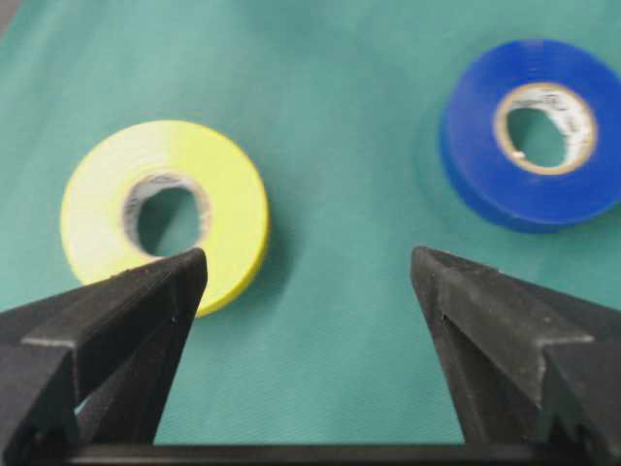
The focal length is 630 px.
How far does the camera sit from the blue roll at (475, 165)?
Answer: Roughly 22.9 cm from the viewpoint.
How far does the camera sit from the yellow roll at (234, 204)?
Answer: Roughly 22.6 cm from the viewpoint.
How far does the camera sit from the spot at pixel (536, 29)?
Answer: Roughly 25.7 cm from the viewpoint.
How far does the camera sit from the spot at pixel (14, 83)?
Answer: Roughly 26.7 cm from the viewpoint.
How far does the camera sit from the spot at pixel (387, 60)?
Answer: Roughly 25.8 cm from the viewpoint.
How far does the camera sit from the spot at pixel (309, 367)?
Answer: Roughly 23.7 cm from the viewpoint.
